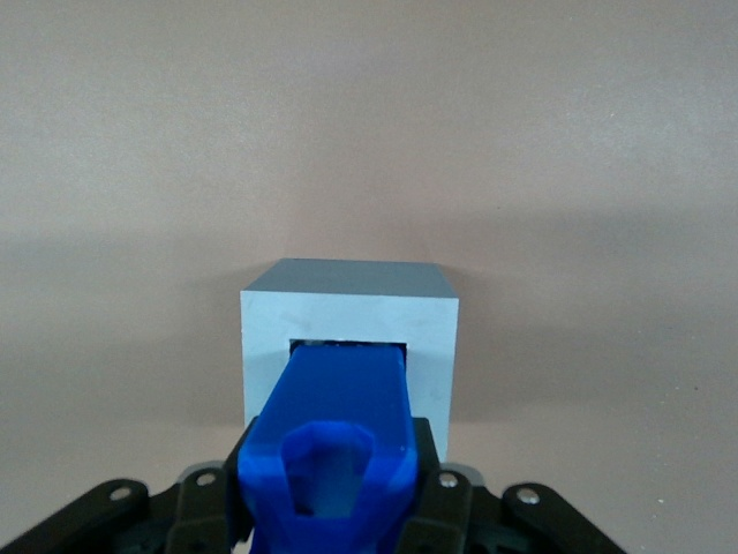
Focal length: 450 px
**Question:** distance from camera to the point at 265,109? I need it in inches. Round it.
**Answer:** Depth: 10 in.

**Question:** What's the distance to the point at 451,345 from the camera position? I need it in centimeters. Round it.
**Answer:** I'd say 19 cm.

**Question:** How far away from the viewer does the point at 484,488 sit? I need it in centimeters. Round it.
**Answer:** Depth: 11 cm.

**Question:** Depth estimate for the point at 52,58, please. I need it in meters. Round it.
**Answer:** Roughly 0.24 m.

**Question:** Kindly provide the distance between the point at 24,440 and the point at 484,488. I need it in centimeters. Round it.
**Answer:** About 31 cm apart.

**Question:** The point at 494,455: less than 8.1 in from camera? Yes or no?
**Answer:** no

